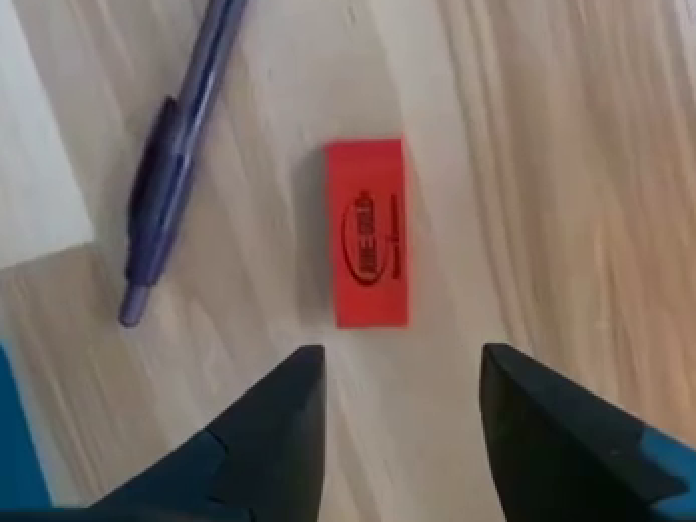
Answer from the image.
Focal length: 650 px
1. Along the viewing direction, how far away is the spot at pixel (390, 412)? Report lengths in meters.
0.186
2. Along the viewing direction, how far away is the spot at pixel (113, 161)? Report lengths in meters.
0.174
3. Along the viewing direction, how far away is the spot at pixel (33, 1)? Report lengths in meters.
0.167
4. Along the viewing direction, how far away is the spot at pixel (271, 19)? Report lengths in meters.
0.168
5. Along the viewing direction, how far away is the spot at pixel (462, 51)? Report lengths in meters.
0.170
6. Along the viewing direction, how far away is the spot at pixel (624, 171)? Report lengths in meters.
0.175
